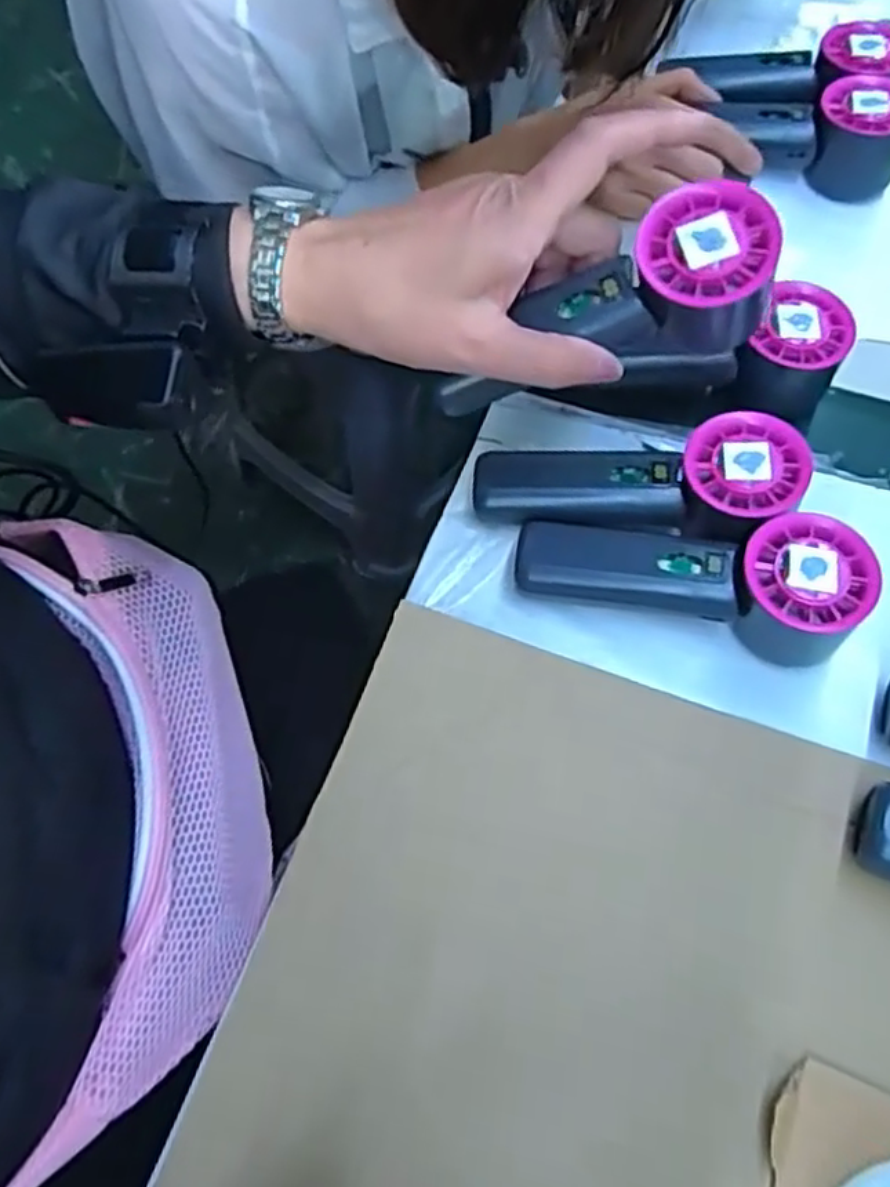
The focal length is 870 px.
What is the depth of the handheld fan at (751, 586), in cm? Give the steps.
Edges: (515, 586), (881, 586)
Actual size ≈ 16.9 cm
Size in the image = 881 - 515 = 366 px
Depth = focal length * actual size / size in the image = 870 * 16.9 / 366 = 40.2 cm
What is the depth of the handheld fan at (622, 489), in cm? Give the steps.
Edges: (473, 476), (812, 476)
Actual size ≈ 16.5 cm
Size in the image = 812 - 473 = 339 px
Depth = focal length * actual size / size in the image = 870 * 16.5 / 339 = 42.3 cm
